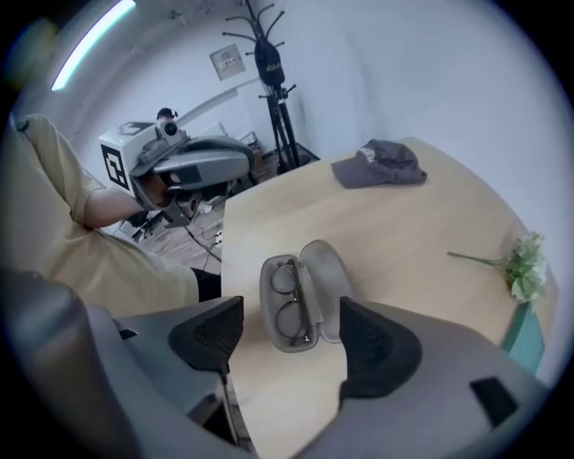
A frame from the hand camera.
* **depth at the open case at pixel 326,268 (mm):** 233
* **estimated depth of the spot at pixel 400,173 (mm):** 317
* **depth at the spot at pixel 189,177 (mm):** 114
* **depth reading for the spot at pixel 234,264 (mm):** 328
* **the spot at pixel 282,288 z-depth (mm):** 242
* **camera-to-spot at pixel 273,194 distance (mm):** 448
* **the spot at pixel 351,127 distance to camera (mm):** 1074
* **the spot at pixel 186,263 range from camera (mm):** 1498
